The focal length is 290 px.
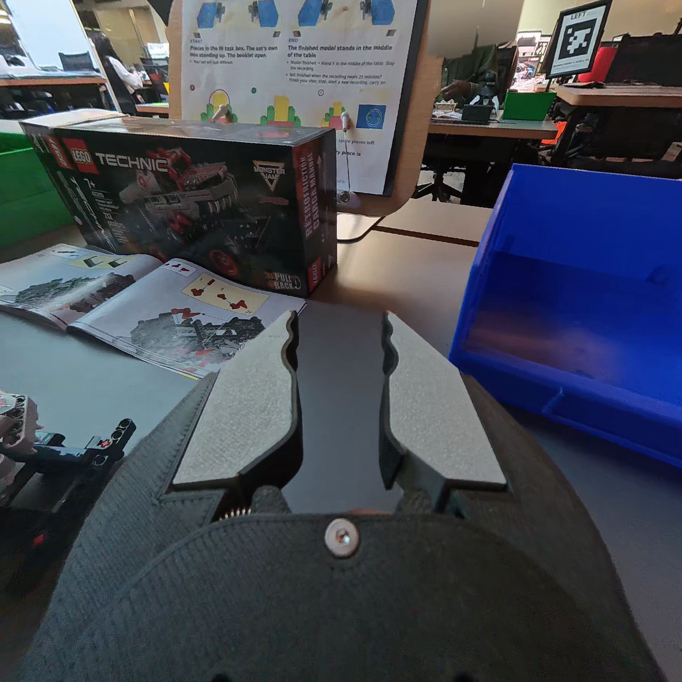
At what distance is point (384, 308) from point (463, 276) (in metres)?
0.12

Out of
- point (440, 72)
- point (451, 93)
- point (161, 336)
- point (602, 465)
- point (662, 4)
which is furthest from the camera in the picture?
point (662, 4)

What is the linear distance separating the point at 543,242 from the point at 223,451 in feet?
1.44

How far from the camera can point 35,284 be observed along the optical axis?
31.9 cm

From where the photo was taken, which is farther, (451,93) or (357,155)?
(451,93)

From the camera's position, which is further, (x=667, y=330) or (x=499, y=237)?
(x=499, y=237)

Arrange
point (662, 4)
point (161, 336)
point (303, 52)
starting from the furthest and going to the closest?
point (662, 4) → point (303, 52) → point (161, 336)

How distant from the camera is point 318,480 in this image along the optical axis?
17.5 cm

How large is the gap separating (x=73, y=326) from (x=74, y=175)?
0.18 m

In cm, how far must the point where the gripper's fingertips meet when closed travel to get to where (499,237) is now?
33.7

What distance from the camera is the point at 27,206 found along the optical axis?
403mm

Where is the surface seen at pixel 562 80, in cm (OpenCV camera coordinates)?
(156.5, -184.4, 202.6)

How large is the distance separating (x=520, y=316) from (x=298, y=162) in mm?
253

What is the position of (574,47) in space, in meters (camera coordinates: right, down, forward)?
(1.446, -1.820, 1.771)

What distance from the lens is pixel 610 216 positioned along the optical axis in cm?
32.0

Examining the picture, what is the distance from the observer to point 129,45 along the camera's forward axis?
15.506 feet

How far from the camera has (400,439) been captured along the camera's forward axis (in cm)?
7.2

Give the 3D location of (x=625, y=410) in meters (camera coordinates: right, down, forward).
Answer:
(0.154, 0.037, 0.155)

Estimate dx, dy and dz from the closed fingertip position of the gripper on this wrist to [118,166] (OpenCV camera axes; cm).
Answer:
(-22.0, -15.8, 13.0)

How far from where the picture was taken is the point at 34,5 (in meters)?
2.64

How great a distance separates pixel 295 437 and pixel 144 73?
592.9 cm

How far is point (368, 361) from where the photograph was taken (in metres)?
0.25

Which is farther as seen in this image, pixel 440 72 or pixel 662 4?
pixel 662 4

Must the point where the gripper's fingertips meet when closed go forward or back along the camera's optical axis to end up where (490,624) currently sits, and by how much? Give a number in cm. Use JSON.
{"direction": "back", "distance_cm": 11.2}

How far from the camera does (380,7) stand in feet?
0.98

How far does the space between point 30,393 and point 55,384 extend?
16 millimetres

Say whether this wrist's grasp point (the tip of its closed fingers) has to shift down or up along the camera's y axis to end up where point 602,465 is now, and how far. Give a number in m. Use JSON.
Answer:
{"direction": "down", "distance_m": 0.093}
